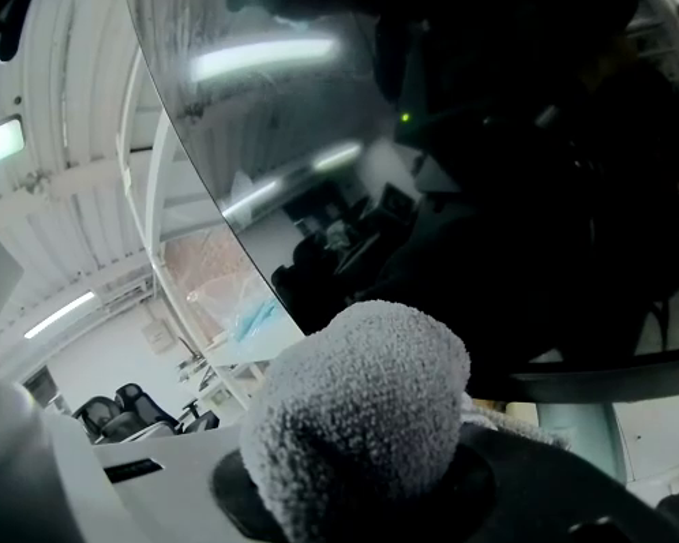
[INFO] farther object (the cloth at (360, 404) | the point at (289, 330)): The point at (289, 330)
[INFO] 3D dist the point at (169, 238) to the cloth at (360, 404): 0.851 m
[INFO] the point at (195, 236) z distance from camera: 0.734 m
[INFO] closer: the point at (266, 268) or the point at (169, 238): The point at (266, 268)
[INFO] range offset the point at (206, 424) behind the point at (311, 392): 1.235 m
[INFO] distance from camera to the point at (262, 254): 0.116 m
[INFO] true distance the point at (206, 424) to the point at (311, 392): 2.043 m
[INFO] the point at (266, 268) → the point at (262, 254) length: 0.009 m
